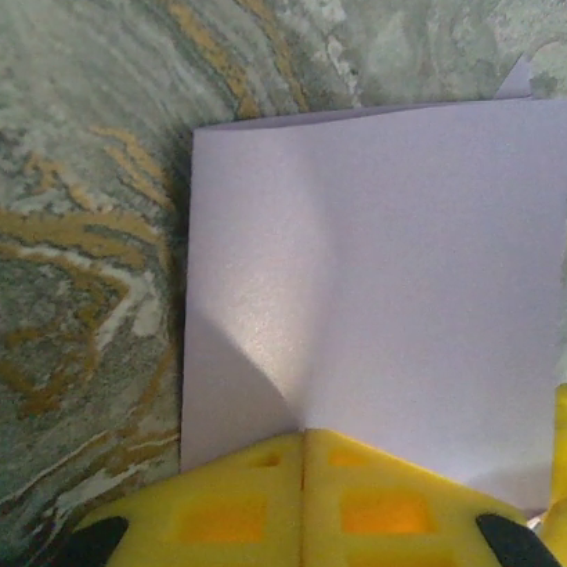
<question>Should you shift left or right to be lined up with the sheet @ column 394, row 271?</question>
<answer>right</answer>
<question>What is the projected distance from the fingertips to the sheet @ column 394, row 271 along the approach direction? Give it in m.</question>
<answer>0.012 metres</answer>
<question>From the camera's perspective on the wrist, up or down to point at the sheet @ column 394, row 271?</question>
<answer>up</answer>
